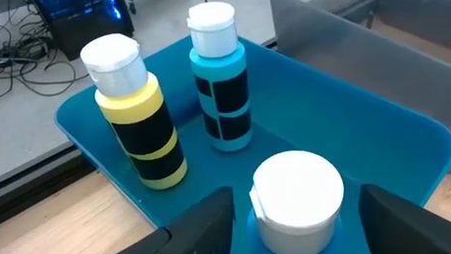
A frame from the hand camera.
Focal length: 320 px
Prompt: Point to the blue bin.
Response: [380, 146]

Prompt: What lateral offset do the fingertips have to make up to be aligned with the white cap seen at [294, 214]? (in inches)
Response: 0.1 inches left.

